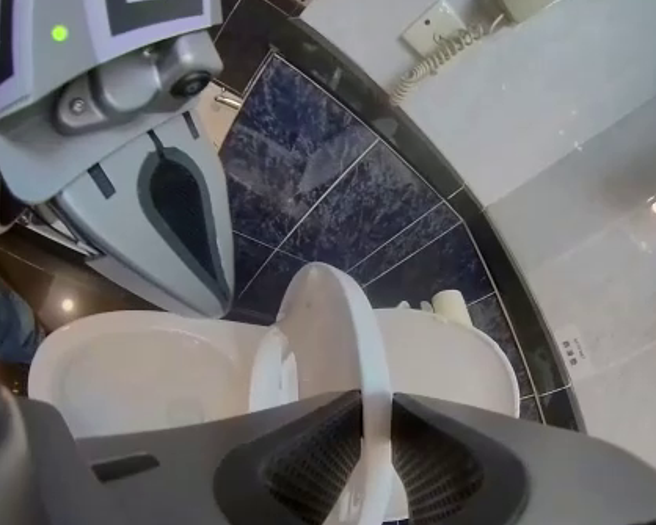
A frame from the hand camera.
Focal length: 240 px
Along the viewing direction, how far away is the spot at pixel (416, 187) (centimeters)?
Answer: about 49.6 cm
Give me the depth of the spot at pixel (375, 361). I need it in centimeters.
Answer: about 11.1 cm
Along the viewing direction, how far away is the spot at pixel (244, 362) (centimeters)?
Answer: about 48.2 cm
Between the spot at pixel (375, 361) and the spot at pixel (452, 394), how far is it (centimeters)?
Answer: about 25.5 cm
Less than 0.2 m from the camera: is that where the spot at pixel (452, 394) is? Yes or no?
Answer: no
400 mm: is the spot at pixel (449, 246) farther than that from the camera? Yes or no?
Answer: yes
